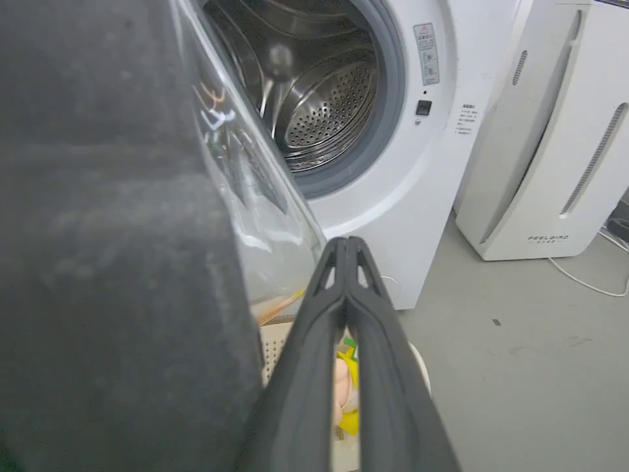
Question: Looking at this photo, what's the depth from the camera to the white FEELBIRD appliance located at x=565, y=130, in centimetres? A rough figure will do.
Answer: 66 centimetres.

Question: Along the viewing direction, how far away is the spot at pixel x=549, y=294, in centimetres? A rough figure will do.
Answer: 84 centimetres.

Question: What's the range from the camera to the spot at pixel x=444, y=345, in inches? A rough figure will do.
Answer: 28 inches.

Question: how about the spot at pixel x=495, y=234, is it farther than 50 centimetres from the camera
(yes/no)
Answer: Yes.

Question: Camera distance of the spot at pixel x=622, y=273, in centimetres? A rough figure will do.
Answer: 91 centimetres.

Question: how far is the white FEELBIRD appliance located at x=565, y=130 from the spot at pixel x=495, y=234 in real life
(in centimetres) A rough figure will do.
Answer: 33 centimetres.

